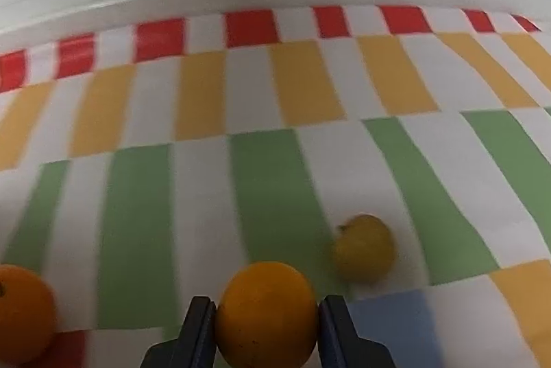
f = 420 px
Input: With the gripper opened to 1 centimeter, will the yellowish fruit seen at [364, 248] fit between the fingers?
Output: no
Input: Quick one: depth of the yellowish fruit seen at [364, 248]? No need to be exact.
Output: around 16 centimeters
